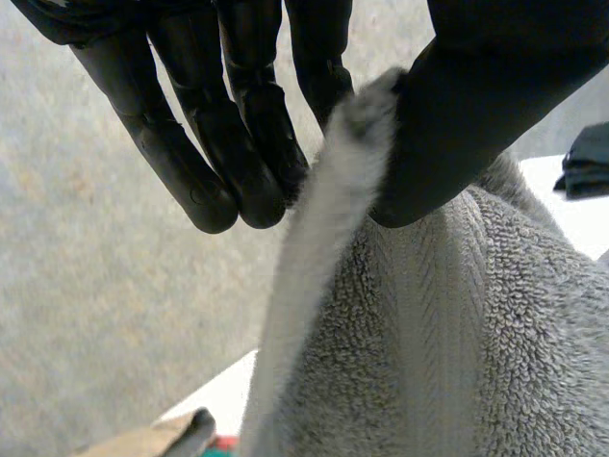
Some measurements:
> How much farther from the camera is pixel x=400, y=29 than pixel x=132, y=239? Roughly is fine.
Pixel x=400, y=29 sits 7 inches further back.
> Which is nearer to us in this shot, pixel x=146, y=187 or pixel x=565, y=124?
The nearer one is pixel x=146, y=187.
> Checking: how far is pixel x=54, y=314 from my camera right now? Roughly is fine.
About 23 inches.
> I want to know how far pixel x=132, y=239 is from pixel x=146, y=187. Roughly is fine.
approx 4 inches
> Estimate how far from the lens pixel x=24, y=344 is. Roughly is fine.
Estimated at 23 inches.
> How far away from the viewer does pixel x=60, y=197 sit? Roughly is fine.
Estimated at 23 inches.
